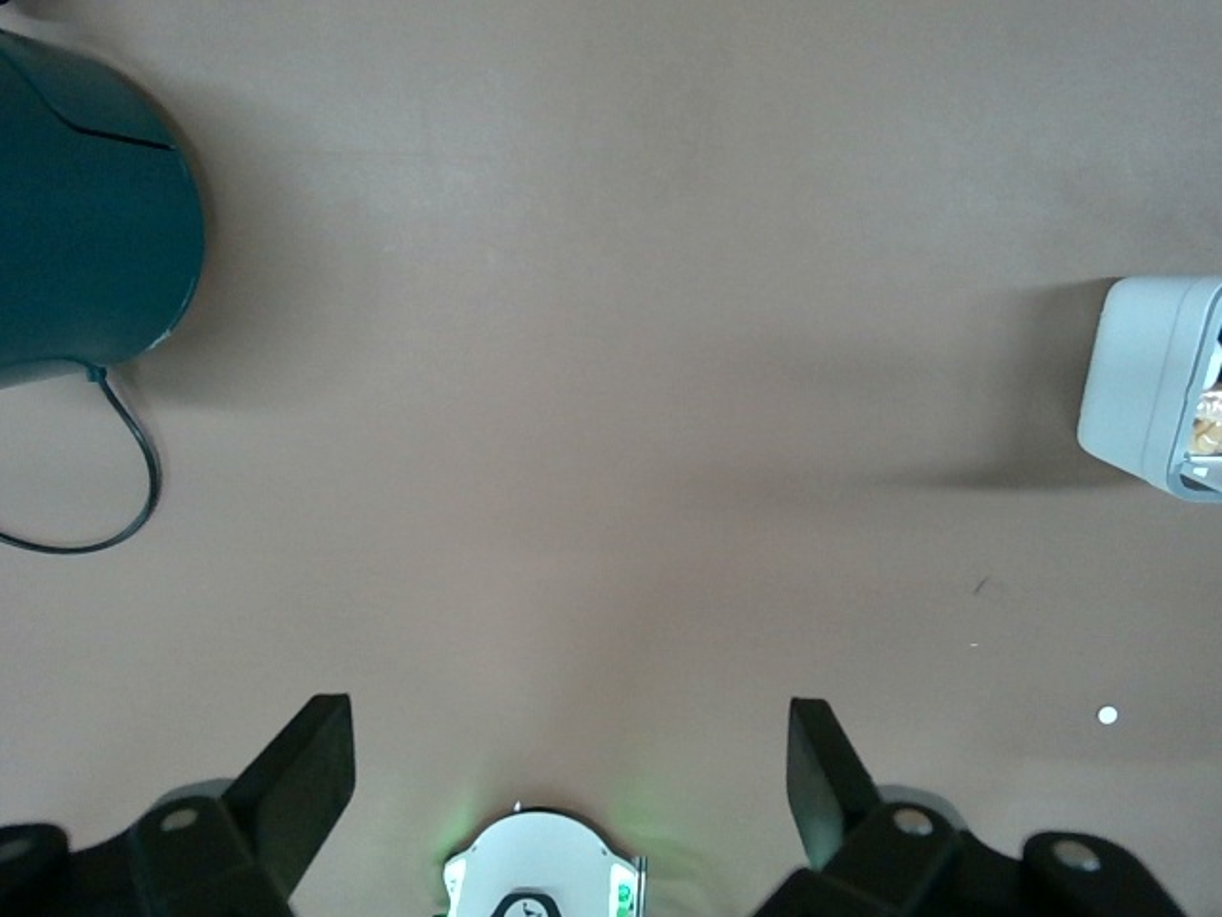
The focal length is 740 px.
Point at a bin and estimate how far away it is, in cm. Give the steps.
Pixel: (1152, 383)
Endpoints: (1149, 277), (1149, 484)
Span in pixels = 484 − 277 = 207 px
Physical span ≈ 14.9 cm
Distance = focal length × physical span ÷ span in pixels = 740 × 14.9 ÷ 207 = 53.3 cm
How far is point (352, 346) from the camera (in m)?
0.590
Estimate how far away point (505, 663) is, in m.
0.668
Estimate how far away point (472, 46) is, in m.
0.529
